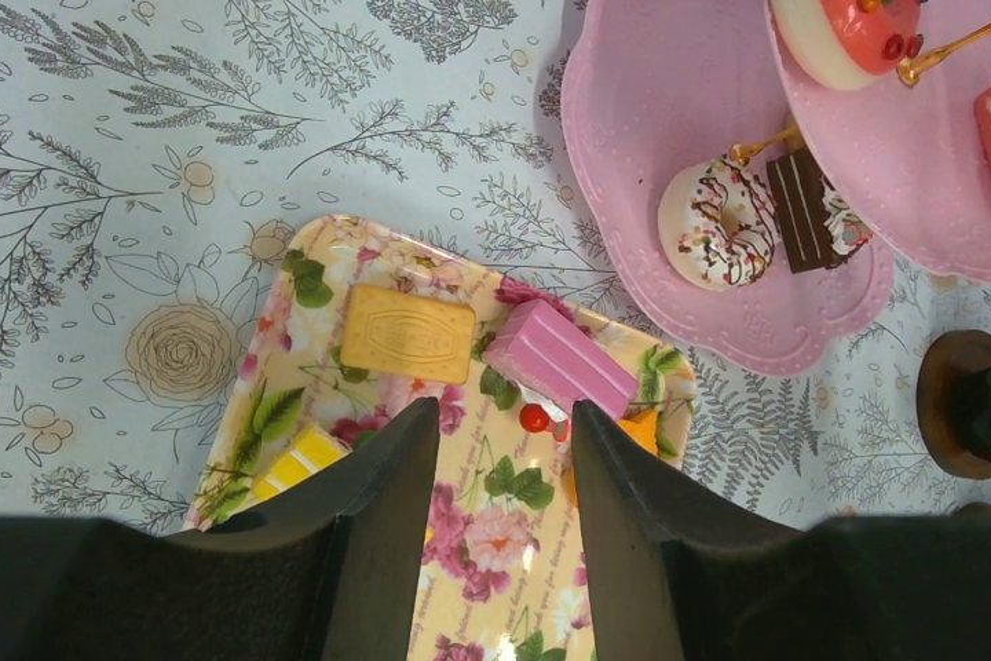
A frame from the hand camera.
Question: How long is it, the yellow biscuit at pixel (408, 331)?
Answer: Approx. 2.2 in.

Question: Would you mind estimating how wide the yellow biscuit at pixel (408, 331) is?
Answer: Approx. 1.3 in.

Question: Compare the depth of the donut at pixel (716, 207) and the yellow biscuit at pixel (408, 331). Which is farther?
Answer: The donut.

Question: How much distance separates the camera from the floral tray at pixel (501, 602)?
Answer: Approx. 10.7 in.

